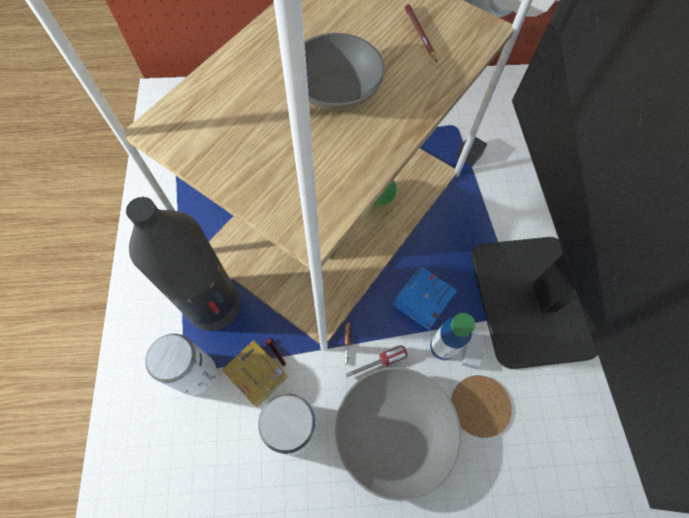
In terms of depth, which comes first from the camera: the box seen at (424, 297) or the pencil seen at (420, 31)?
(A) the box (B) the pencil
B

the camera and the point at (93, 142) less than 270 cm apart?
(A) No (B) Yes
B

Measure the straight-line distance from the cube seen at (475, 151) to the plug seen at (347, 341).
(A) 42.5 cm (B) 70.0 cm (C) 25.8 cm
A

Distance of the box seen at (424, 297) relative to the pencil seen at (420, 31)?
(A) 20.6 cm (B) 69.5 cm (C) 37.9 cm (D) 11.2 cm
C

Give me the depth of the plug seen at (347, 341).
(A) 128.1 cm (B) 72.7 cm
B

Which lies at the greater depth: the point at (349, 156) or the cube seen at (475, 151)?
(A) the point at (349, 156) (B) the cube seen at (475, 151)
B

